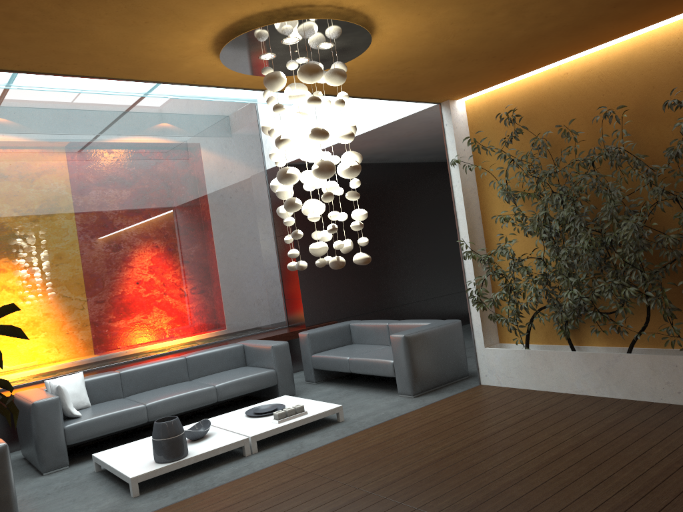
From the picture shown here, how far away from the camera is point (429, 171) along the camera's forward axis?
10529 mm

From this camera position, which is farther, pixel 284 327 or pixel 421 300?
pixel 421 300

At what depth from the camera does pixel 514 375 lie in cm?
586

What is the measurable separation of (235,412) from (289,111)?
14.3 ft

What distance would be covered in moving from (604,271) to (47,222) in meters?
6.11

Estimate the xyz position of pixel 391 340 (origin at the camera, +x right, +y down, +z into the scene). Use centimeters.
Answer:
(53, 89, 622)

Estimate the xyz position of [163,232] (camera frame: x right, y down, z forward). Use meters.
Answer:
(-2.39, -0.32, 7.91)

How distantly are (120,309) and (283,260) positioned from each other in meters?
2.46

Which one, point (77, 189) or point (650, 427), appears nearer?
point (650, 427)

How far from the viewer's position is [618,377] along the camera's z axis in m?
5.04

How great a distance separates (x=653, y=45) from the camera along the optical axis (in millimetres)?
4760

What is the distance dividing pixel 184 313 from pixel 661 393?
18.7 ft

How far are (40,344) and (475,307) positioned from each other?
196 inches

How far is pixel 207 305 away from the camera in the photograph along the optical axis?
8.21 meters

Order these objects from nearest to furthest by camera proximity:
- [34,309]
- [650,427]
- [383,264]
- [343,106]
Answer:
[343,106]
[650,427]
[34,309]
[383,264]

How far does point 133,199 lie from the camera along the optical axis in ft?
25.3

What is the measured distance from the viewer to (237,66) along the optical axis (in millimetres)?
4028

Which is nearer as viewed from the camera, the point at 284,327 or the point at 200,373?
the point at 200,373

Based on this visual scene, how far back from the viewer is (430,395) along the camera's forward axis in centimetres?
609

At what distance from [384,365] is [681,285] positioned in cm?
293

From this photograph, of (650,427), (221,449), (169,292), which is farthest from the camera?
(169,292)

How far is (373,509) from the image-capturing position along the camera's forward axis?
11.7 feet

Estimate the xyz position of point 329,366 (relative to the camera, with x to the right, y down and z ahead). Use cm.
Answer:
(-14, 133, 713)
